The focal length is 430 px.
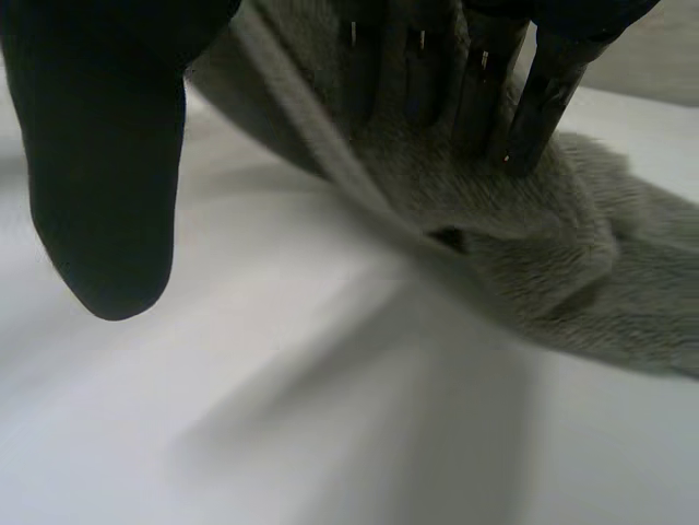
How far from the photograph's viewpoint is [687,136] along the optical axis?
48.8 centimetres

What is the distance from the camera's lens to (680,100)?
0.568 meters
